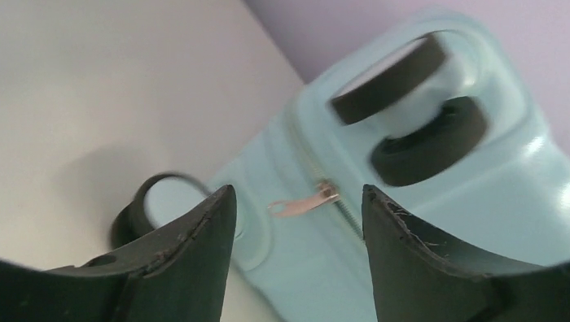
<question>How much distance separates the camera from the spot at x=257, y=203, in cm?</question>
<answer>Its depth is about 24.6 centimeters.</answer>
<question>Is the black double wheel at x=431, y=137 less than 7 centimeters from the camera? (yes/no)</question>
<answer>no</answer>
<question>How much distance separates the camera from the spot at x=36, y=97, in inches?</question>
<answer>Roughly 9.3 inches.</answer>
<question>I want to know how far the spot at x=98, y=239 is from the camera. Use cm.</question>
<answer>Its depth is about 22.3 centimeters.</answer>
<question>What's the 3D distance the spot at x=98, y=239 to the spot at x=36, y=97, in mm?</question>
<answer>approx 104 millimeters</answer>
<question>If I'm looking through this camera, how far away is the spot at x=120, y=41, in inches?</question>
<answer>Its depth is about 12.6 inches.</answer>
